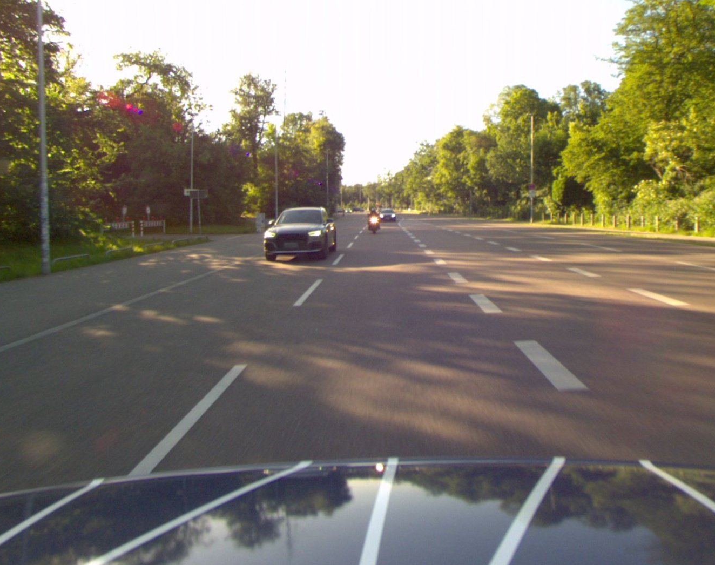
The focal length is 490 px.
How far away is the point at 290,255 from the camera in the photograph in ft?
48.7

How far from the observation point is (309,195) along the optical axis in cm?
6551

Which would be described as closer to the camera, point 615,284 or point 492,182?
point 615,284

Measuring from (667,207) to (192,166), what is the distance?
106 ft

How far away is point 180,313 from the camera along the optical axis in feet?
28.5

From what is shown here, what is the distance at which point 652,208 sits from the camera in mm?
27368

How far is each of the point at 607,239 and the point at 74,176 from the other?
2421cm

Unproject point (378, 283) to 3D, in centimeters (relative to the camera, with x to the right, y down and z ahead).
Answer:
(50, -1, 1086)

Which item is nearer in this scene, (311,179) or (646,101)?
(646,101)

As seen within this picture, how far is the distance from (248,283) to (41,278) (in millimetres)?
6390

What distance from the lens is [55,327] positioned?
313 inches

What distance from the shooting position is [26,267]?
16.0 metres

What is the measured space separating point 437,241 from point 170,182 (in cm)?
2328

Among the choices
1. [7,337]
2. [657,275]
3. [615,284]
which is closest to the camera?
[7,337]

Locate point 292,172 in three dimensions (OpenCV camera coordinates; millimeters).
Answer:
(-7854, -13889, 61112)

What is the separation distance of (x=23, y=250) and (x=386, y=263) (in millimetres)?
14792

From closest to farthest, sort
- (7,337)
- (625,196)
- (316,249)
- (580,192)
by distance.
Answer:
(7,337)
(316,249)
(625,196)
(580,192)

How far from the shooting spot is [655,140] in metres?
27.8

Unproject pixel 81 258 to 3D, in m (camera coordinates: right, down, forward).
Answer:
(-10.42, -1.03, 19.65)

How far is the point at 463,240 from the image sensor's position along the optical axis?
21.3 meters

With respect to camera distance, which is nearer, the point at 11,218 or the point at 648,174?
the point at 11,218

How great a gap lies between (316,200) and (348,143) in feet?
47.1

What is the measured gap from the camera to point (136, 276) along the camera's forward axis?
1386cm
